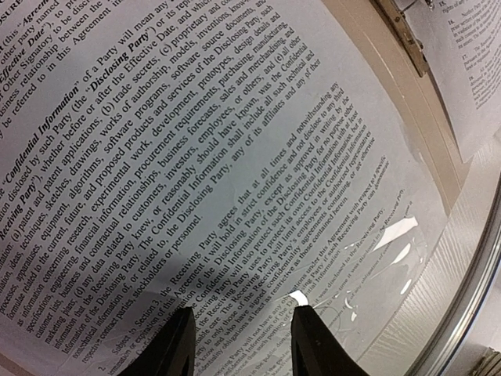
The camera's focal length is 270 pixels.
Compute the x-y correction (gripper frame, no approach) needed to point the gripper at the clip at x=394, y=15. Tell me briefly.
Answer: Move the gripper 84 millimetres right and 126 millimetres up.
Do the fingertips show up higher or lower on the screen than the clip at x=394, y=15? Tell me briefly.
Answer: The fingertips are lower in the image.
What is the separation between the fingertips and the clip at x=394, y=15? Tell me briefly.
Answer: My estimate: 172 millimetres.
